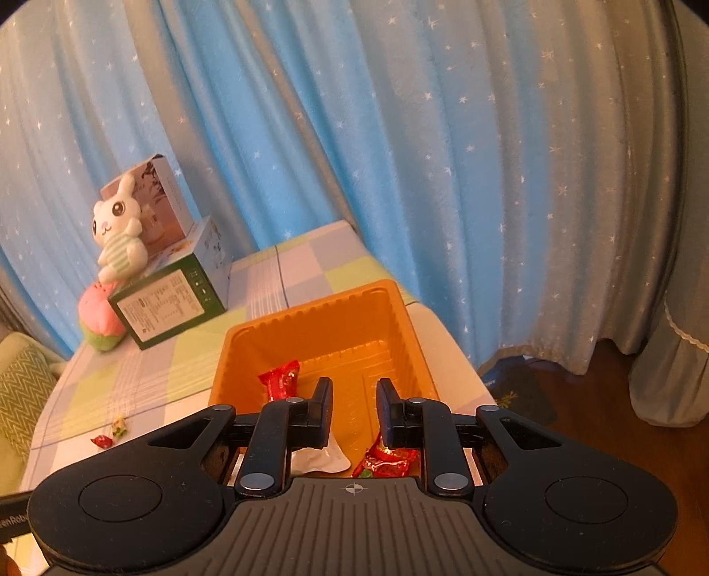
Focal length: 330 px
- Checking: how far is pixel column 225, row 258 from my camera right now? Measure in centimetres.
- ~69.9 cm
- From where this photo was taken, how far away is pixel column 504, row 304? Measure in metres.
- ~1.020 m
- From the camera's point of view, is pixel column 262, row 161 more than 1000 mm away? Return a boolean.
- false
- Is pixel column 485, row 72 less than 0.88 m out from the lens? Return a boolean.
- true
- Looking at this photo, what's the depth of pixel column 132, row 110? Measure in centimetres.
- ~61.9 cm
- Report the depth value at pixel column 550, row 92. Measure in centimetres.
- ~58.1 cm
